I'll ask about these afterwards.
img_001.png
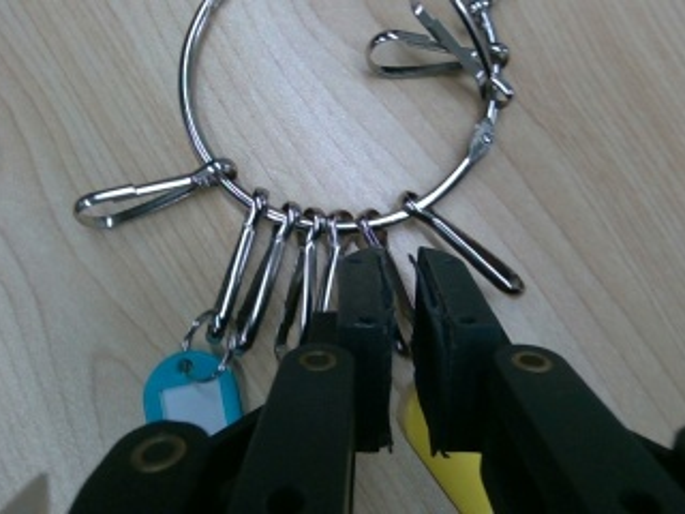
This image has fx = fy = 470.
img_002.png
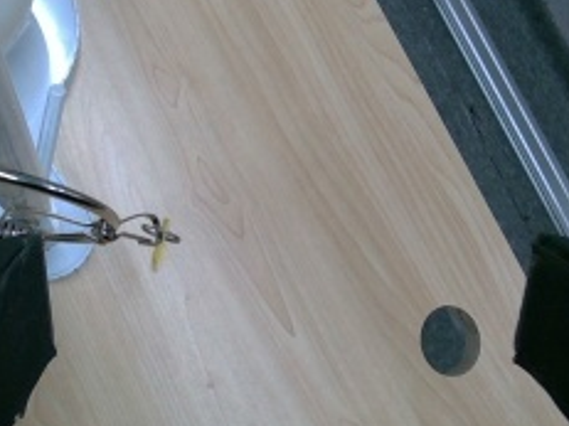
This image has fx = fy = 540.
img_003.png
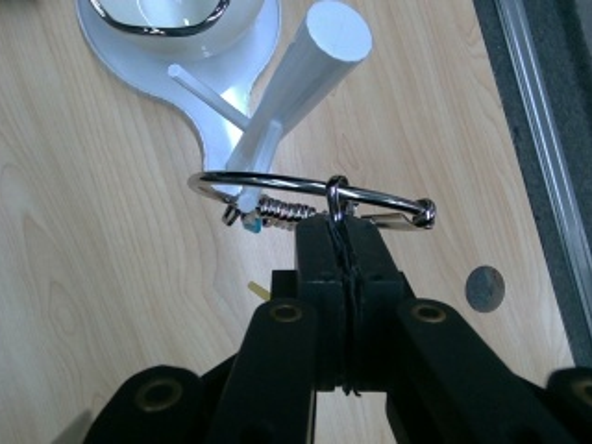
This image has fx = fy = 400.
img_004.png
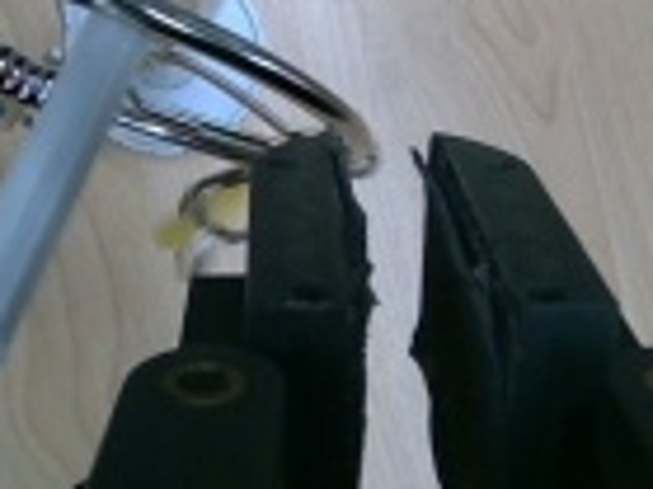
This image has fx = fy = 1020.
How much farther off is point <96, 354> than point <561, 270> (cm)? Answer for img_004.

22.9 cm

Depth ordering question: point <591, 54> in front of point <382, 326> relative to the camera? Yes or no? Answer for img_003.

no

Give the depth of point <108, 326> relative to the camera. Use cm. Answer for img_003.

32.6 cm

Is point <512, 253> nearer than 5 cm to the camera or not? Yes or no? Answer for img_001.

no

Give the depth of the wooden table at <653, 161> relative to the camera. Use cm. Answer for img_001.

12.8 cm

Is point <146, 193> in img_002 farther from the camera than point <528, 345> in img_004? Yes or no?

yes

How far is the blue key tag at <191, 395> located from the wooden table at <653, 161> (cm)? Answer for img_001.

13.8 cm

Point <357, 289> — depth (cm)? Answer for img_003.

8.0 cm

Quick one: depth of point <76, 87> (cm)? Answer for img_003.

32.5 cm

